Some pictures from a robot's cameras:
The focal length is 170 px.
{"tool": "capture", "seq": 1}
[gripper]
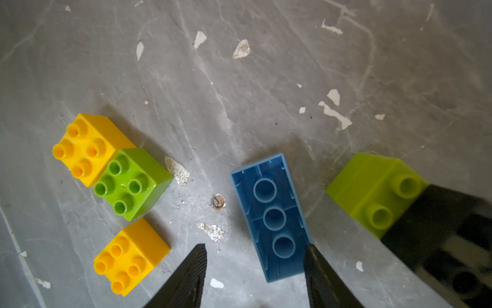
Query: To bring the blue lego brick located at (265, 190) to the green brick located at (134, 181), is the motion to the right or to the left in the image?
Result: left
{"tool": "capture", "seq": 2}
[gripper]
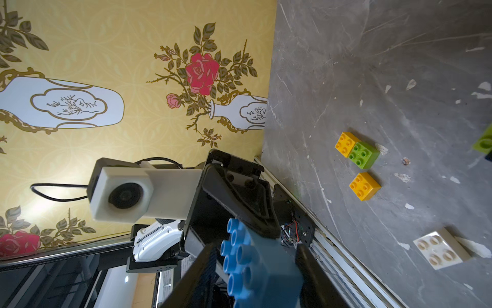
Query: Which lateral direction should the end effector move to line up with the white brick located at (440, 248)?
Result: right
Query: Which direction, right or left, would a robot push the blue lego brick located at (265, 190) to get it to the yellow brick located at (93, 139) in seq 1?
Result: left
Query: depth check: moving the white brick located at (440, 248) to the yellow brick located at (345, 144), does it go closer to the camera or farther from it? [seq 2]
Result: farther
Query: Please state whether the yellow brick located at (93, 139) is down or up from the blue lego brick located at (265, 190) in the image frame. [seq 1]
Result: up
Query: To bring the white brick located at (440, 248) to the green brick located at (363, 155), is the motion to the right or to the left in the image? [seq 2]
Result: left
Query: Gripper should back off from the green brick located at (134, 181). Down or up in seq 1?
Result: down
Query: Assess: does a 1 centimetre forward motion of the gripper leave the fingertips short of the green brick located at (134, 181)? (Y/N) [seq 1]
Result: Y
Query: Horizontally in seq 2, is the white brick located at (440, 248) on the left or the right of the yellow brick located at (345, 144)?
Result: right
